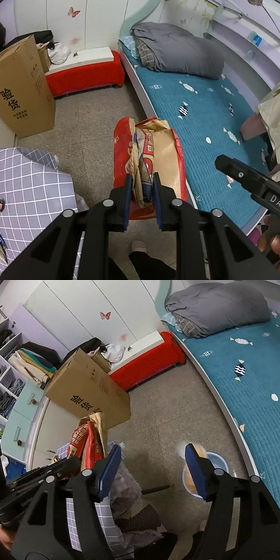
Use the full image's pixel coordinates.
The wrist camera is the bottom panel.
- Could you check which is nearer to the camera, the spot at 165,467 or the pale blue bin located at 219,460?
(A) the pale blue bin located at 219,460 (B) the spot at 165,467
- A
- Compute the depth of the spot at 97,343 in camera coordinates.
(A) 834 mm (B) 1225 mm
- B
- Of the spot at 85,391 and the spot at 190,323, which one is farther from the camera?
(A) the spot at 85,391 (B) the spot at 190,323
- A
